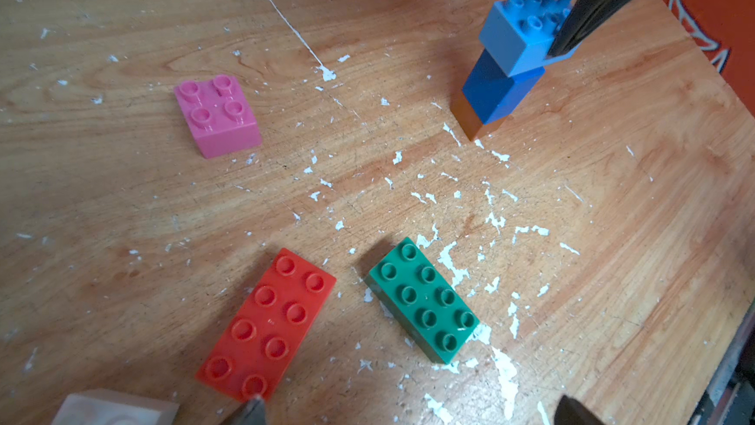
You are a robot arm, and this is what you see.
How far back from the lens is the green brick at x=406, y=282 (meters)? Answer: Looks like 0.163 m.
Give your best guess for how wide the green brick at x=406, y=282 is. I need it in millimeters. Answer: 34 mm
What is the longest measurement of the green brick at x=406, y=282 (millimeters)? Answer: It's about 62 mm long.
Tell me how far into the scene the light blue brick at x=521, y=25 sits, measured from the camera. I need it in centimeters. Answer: Around 16.3 cm.
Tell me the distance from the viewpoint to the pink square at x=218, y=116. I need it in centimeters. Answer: 15.8 cm from the camera.
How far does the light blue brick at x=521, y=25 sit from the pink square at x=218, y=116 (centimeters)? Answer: Best guess: 17.4 cm.
